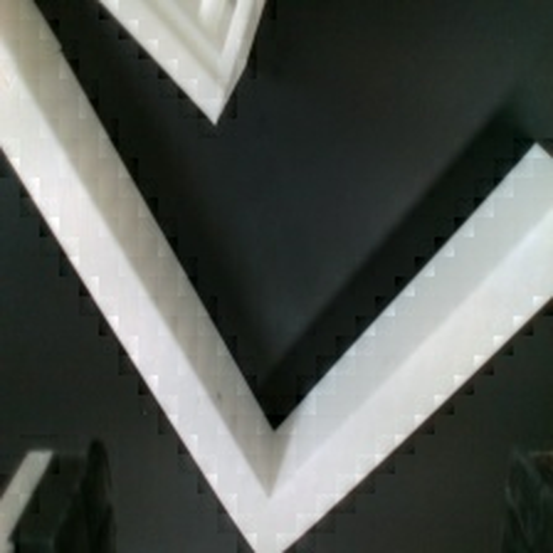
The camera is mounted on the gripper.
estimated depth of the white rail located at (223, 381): 20 cm
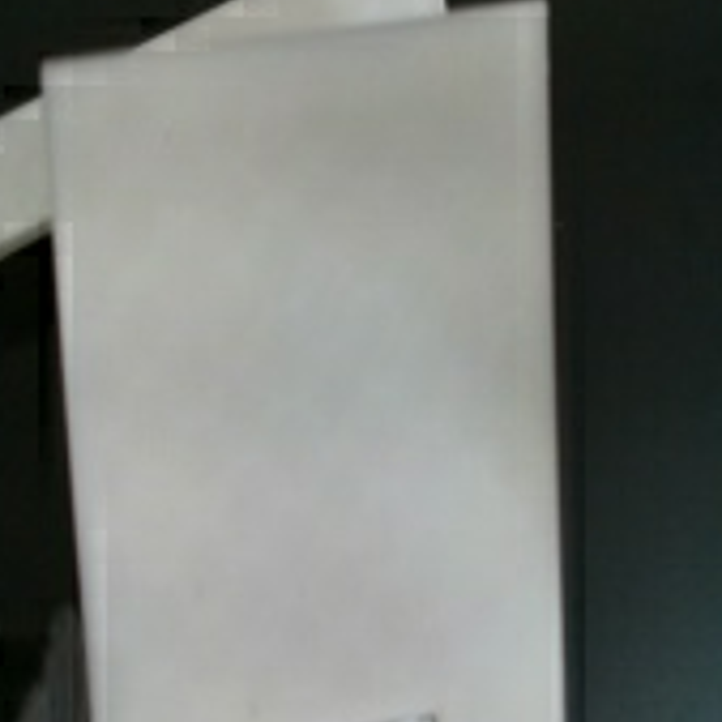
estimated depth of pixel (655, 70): 24 cm
